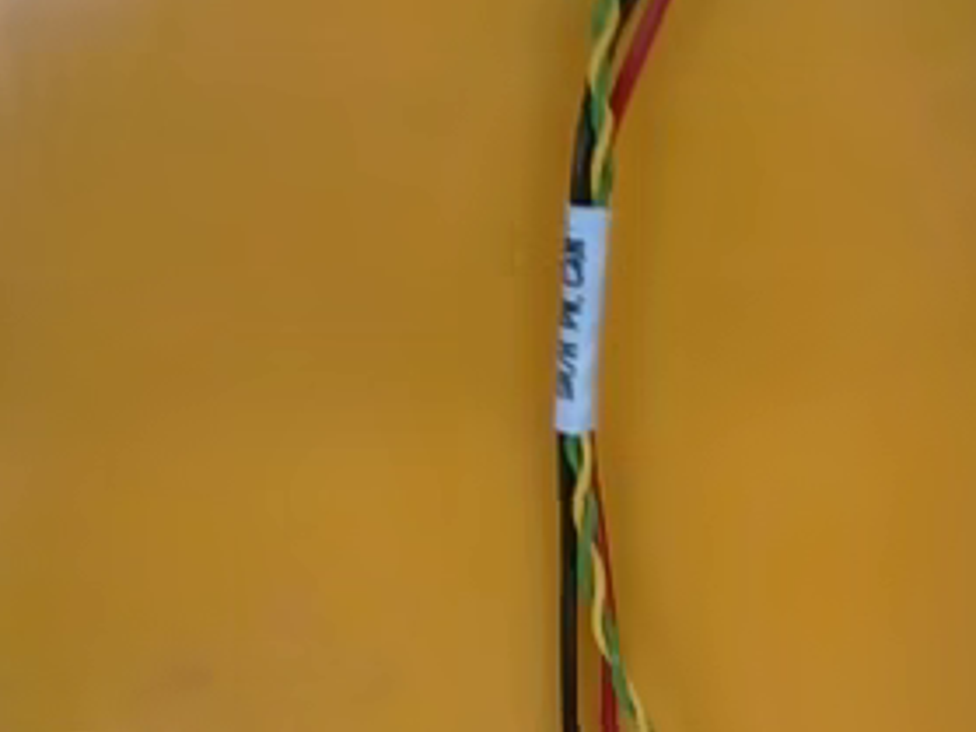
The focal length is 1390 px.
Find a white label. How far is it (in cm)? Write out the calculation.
Location: (589, 232)
Endpoints: (572, 433), (588, 209)
Size in pixels = √((588 - 572)² + (433 - 209)²) = 225 px
True size ≈ 2.3 cm
Distance = focal length · true size / size in pixels = 1390 · 2.3 / 225 = 14.2 cm
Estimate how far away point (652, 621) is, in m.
0.159
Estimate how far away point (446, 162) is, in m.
0.145
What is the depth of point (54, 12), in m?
0.143
